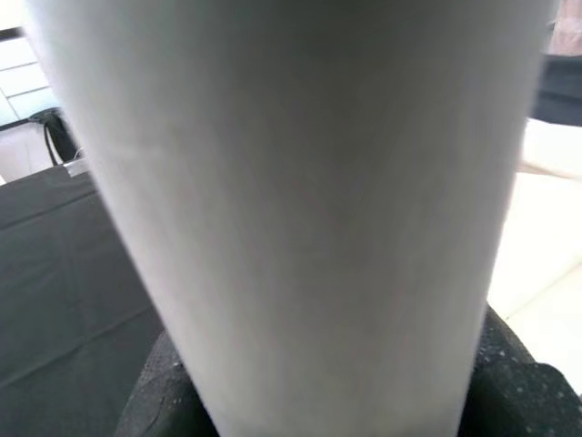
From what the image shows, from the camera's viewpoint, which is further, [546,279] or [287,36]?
[546,279]

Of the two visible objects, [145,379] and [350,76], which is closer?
[350,76]

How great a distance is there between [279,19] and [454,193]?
0.096 feet

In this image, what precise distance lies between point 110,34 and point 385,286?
0.045 m

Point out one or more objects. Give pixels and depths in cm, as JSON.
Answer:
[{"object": "leg", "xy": [292, 181], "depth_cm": 4.5}]

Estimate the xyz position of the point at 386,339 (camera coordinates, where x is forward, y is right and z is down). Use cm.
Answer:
(5.5, 1.4, 1.8)

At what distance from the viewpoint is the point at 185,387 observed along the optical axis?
64mm

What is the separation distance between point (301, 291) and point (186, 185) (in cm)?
2.0

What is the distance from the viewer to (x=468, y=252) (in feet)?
0.168

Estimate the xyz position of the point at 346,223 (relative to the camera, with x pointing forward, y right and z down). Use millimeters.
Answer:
(46, 7, 1)

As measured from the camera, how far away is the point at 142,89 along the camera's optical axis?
0.043 m

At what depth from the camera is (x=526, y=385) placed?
60mm

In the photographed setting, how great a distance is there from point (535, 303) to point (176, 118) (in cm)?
23.3

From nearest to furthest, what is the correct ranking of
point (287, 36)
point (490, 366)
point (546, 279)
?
point (287, 36), point (490, 366), point (546, 279)

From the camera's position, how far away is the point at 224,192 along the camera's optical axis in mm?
45

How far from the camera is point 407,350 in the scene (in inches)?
2.22

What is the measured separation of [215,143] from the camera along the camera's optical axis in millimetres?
44

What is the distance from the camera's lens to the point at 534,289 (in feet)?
0.711
